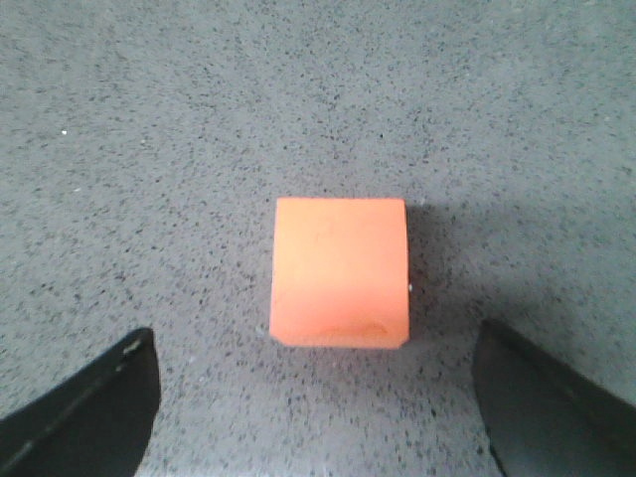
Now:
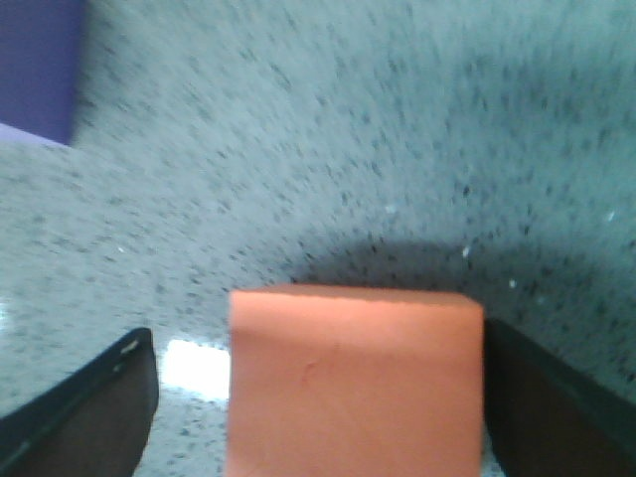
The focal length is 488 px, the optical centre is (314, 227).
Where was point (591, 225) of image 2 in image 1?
[21, 185]
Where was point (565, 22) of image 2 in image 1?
[15, 91]
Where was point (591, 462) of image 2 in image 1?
on the gripper
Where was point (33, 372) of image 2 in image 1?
out of view
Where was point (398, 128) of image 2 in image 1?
out of view
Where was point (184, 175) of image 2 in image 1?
out of view
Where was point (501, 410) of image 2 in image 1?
on the gripper
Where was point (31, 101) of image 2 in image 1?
out of view
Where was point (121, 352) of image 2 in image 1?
on the gripper
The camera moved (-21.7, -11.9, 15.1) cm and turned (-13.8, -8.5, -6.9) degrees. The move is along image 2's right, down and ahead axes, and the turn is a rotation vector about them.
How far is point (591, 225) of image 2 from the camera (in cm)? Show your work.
Match in image 1: (21, 185)
Lens distortion: small
With the camera's turn undone = (21, 185) rotated by (13.8, 8.5, 6.9) degrees = (112, 39)
Parallax in x = 112 - 591 = -479 px
Pixels from centre = 112 - 314 = -202 px
Depth = (focal length * move right - pixels from centre * move ahead) / parallax = (488 * (-21.7) - (-202) * 15.1) / (-479) = (-10589.6 - (-3050.2)) / (-479) = -7539.4 / (-479) = 15.7 cm
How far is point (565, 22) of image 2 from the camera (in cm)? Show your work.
Match in image 1: (15, 91)
Lens distortion: small
With the camera's turn undone = (15, 91) rotated by (13.8, 8.5, 6.9) degrees = (107, -64)
Parallax in x = 107 - 565 = -458 px
Pixels from centre = 107 - 314 = -207 px
Depth = (focal length * move right - pixels from centre * move ahead) / parallax = (488 * (-21.7) - (-207) * 15.1) / (-458) = (-10589.6 - (-3125.7)) / (-458) = -7463.9 / (-458) = 16.3 cm
